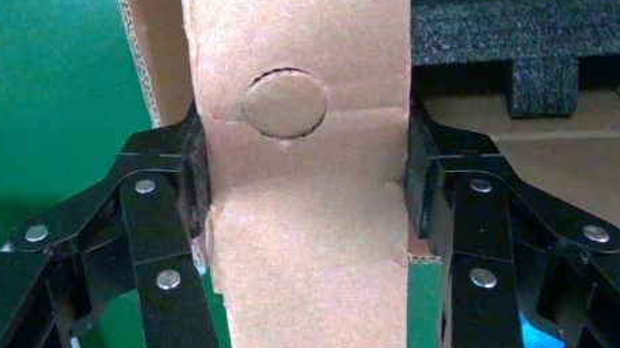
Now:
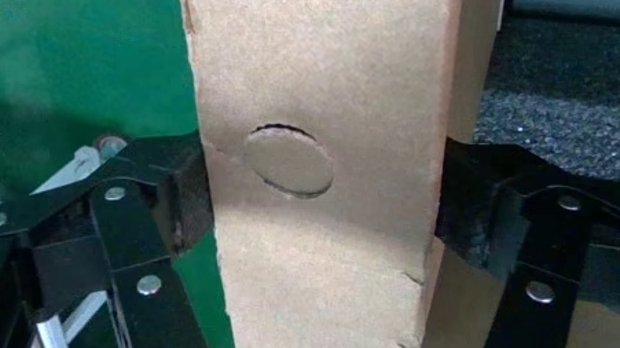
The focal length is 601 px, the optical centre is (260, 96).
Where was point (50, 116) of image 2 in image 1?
out of view
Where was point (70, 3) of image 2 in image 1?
out of view
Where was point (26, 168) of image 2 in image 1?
out of view
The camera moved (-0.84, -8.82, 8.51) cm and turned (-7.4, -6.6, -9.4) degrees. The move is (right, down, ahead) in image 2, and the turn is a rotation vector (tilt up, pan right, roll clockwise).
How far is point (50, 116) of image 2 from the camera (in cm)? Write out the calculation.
In image 1: out of view, so can't triangulate
Depth by eye ≈ 162.8 cm
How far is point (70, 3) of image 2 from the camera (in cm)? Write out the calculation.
In image 1: out of view, so can't triangulate
Depth by eye ≈ 136.4 cm
